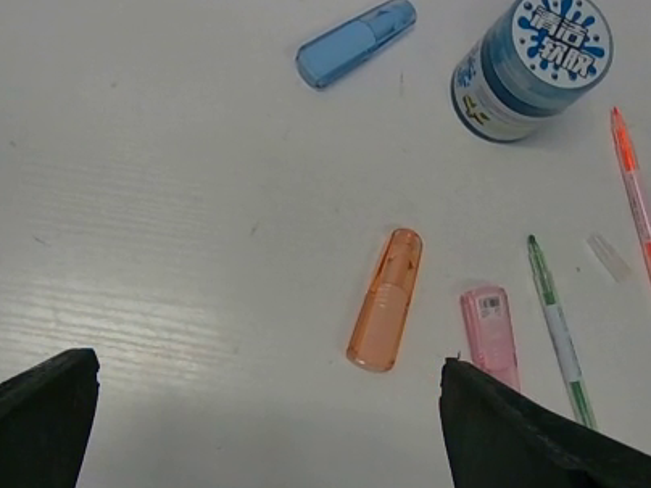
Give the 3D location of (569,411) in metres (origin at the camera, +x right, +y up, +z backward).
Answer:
(0.148, -0.102, -0.385)

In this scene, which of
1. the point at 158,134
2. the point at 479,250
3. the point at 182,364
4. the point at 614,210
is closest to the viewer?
the point at 182,364

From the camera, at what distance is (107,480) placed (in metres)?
0.32

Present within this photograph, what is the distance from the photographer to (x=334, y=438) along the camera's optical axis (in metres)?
0.35

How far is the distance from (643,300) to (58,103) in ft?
1.23

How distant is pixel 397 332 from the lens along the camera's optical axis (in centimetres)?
35.9

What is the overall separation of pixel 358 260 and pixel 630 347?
184 mm

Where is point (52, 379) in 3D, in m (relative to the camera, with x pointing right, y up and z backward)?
(-0.053, -0.026, -0.118)

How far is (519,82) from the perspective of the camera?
0.35m

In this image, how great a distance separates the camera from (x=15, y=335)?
32.0cm

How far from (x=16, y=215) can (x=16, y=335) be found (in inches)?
2.58

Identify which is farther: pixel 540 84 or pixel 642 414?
pixel 642 414

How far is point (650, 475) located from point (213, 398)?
0.28 meters

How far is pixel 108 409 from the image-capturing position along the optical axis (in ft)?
1.06

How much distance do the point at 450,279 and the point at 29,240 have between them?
0.24 metres

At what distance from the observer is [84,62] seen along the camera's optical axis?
1.189ft

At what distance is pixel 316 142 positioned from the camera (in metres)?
0.39

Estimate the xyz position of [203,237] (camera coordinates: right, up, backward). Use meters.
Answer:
(-0.069, 0.003, -0.356)

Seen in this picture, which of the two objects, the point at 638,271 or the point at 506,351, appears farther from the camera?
the point at 638,271

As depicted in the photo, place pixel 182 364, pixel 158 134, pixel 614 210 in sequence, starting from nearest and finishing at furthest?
pixel 182 364, pixel 158 134, pixel 614 210

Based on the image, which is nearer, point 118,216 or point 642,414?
point 118,216

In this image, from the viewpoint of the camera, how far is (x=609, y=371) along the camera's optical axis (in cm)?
39.6

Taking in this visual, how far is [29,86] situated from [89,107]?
3.4 centimetres
